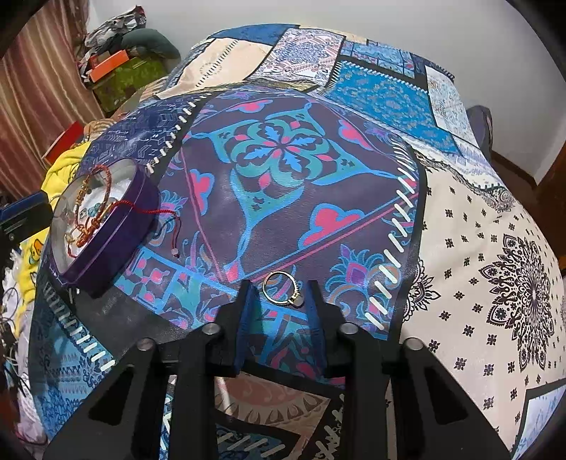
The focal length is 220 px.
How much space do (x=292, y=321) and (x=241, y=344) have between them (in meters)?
0.042

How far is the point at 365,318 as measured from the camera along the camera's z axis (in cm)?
11.2

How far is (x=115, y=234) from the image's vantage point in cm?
11.1

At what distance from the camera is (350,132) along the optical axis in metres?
0.159

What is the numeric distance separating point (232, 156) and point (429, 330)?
0.554 ft

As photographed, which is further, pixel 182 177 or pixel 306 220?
pixel 182 177

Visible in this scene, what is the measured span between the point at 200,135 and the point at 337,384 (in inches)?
7.98

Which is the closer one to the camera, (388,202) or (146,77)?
(388,202)

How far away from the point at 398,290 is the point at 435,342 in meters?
0.041

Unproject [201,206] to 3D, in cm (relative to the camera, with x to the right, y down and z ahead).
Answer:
(-5.0, -1.9, 14.1)

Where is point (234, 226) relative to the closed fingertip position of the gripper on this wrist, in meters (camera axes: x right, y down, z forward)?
(-0.027, -0.041, 0.004)

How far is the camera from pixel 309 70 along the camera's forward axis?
0.371 metres

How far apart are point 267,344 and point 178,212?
104mm

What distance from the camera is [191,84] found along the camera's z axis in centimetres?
37.1

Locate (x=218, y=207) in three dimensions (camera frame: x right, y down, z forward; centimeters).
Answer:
(-3.7, -1.8, 13.8)

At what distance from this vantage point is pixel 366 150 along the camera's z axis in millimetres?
145

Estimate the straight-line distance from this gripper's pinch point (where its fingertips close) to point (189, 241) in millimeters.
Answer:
66

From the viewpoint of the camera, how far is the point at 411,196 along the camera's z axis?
0.123 meters

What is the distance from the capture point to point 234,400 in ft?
0.286

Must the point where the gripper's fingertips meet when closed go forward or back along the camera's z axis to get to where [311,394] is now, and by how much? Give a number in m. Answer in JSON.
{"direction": "back", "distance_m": 0.039}

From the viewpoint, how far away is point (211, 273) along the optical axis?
0.126 m

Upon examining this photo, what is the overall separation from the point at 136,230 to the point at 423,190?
0.199 metres

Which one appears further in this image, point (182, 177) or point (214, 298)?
point (182, 177)

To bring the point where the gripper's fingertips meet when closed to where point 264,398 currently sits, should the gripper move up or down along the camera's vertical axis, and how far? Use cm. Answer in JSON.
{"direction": "down", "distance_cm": 4.7}

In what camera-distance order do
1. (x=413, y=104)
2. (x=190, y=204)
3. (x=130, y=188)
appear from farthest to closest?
(x=413, y=104), (x=190, y=204), (x=130, y=188)

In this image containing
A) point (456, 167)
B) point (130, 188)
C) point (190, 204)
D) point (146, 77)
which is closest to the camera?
point (130, 188)

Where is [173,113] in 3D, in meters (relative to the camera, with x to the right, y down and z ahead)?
(-0.107, -0.126, 0.185)
